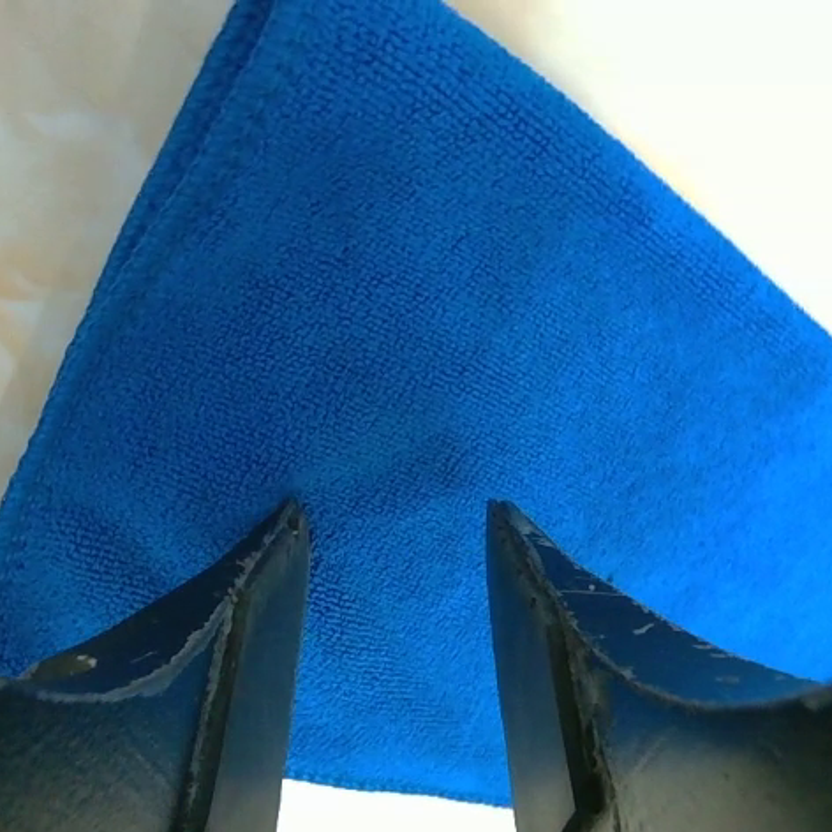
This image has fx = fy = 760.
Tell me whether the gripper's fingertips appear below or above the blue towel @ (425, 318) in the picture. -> The gripper's fingertips appear below the blue towel @ (425, 318) in the picture.
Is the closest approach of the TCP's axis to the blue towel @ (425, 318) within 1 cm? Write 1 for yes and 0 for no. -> 0
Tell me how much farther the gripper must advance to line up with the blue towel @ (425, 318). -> 0.027 m ahead.
